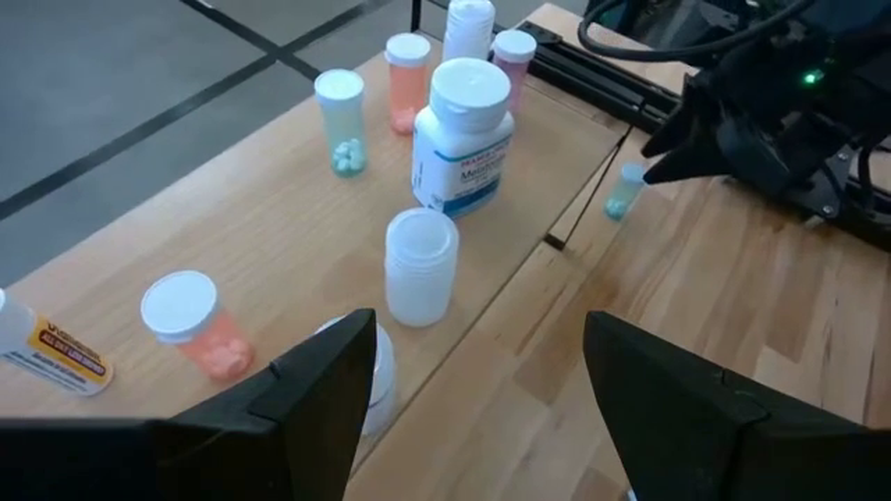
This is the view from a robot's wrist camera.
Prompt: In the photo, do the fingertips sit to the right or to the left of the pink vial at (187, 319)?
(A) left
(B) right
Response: B

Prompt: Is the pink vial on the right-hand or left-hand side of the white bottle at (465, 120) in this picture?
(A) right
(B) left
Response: B

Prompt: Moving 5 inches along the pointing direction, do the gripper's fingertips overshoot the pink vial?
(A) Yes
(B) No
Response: A

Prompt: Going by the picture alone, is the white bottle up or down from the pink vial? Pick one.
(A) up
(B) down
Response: A

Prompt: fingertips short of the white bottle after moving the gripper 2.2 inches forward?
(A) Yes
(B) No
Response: A

